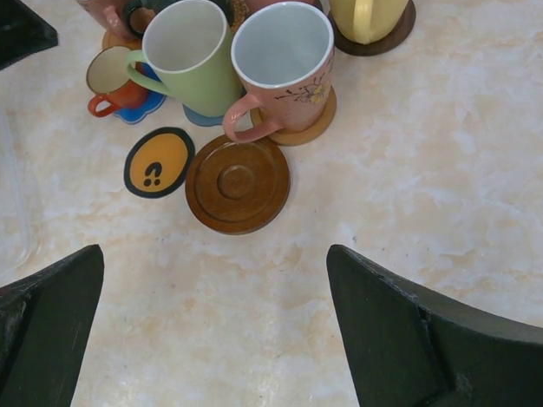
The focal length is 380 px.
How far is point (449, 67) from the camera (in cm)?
36.5
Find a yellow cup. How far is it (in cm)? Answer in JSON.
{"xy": [366, 9], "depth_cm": 29.8}
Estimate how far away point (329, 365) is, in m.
0.318
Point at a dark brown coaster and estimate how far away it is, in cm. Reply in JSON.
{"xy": [238, 176], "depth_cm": 38.9}
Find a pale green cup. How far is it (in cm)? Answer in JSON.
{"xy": [187, 37], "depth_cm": 36.8}
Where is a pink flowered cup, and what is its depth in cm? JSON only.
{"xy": [282, 55], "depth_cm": 34.7}
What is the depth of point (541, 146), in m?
0.321
